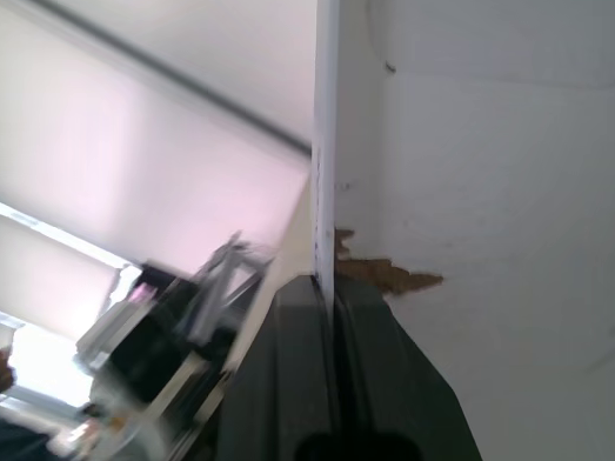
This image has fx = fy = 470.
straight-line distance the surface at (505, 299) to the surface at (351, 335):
61 mm
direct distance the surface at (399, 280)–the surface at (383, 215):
17 mm
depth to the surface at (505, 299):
117 mm
